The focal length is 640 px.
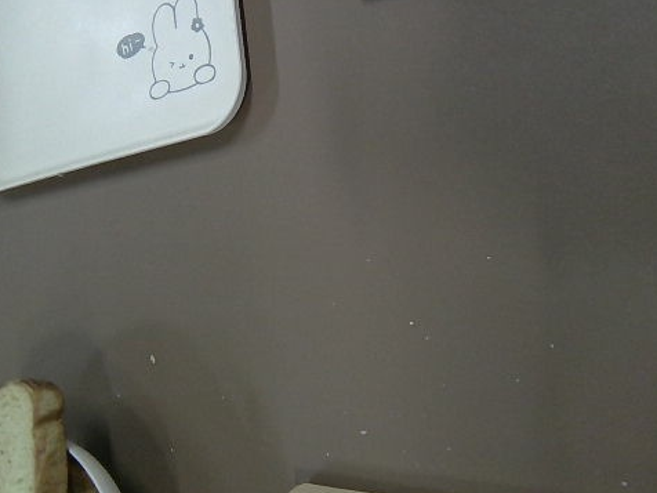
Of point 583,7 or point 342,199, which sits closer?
point 583,7

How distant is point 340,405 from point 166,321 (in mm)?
142

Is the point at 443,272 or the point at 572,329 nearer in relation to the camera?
the point at 572,329

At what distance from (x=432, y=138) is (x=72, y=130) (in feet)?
0.96

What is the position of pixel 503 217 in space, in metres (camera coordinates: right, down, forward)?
(0.085, -0.014, 0.313)

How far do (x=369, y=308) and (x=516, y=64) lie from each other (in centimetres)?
14.9

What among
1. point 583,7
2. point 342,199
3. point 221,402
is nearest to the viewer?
point 583,7

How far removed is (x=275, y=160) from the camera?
15.12 inches

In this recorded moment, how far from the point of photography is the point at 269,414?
39.4cm

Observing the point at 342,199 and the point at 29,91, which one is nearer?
the point at 342,199

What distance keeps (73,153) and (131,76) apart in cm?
8.2

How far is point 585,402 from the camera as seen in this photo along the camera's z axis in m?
0.30

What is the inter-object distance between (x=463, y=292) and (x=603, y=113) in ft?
0.35

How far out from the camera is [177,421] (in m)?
0.44

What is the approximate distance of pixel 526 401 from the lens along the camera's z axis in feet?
1.02

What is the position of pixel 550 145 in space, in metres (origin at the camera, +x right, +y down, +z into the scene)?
(0.104, -0.048, 0.300)

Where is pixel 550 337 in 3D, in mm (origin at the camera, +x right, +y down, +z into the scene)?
(105, 43, 305)

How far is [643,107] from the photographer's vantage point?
0.911 ft

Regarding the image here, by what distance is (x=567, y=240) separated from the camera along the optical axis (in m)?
0.30

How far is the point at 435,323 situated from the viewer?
0.34 metres

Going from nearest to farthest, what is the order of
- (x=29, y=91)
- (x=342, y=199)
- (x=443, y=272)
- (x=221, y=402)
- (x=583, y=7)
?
(x=583, y=7), (x=443, y=272), (x=342, y=199), (x=221, y=402), (x=29, y=91)

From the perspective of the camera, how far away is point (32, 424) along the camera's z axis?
1.273ft

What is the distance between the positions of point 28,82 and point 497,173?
1.283 ft
